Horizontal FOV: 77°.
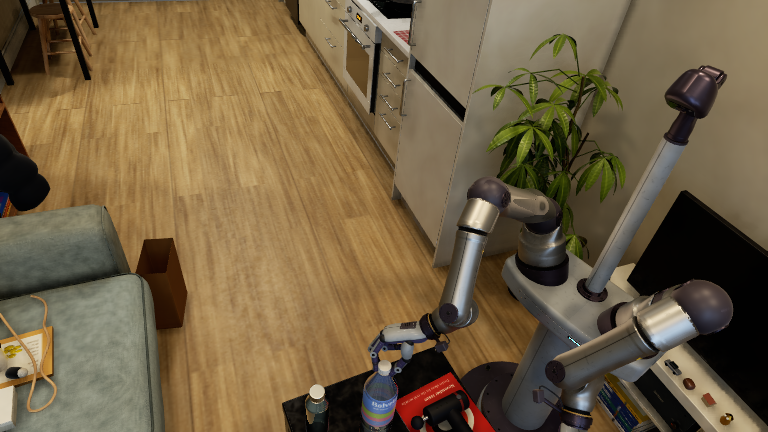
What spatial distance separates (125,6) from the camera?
5131mm

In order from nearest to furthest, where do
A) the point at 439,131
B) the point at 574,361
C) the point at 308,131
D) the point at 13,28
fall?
the point at 574,361
the point at 439,131
the point at 308,131
the point at 13,28

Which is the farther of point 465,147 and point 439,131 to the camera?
point 439,131

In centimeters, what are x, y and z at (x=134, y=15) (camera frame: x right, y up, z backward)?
(-255.9, 205.7, -496.1)

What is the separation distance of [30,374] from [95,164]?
1927mm

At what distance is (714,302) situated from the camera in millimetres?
824

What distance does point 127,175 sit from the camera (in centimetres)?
297.1

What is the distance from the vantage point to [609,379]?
78.46 inches

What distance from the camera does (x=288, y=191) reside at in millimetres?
2991

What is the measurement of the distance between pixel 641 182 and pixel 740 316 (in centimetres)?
73.3

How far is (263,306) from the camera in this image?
2308 millimetres

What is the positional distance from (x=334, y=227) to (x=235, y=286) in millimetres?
659

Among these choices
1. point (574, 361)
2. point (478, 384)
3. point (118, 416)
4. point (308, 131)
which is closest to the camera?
point (574, 361)

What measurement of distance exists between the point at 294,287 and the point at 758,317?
1.848m

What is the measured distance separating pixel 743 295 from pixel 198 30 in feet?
16.090

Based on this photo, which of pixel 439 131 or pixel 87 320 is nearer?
pixel 87 320

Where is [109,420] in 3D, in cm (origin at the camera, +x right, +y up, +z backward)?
(-78.1, -58.2, -137.7)

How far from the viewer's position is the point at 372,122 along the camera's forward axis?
331.2 cm

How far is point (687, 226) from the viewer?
5.453 feet

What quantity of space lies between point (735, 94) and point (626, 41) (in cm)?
51.1

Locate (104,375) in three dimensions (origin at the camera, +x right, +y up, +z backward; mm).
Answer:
(-851, -486, -1472)

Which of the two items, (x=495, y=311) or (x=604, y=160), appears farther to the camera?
(x=495, y=311)

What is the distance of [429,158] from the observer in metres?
2.407
